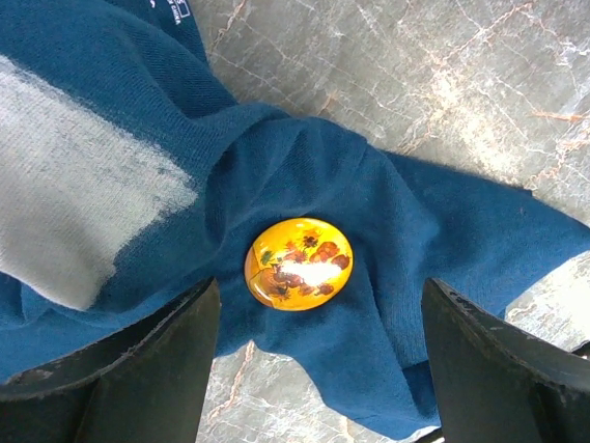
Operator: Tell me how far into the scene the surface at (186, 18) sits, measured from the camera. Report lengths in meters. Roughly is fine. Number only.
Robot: 0.17
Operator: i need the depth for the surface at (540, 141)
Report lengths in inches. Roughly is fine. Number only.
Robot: 7
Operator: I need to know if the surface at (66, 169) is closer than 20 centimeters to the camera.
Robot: Yes.
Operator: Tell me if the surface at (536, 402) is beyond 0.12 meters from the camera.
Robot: No.
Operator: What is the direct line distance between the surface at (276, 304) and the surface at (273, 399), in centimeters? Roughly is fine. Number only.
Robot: 7
